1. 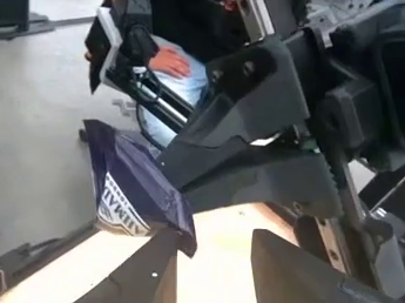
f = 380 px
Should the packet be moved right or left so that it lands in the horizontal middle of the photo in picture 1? right
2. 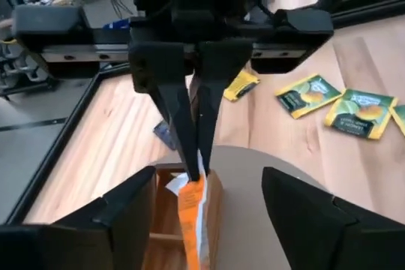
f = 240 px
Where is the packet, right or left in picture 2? right
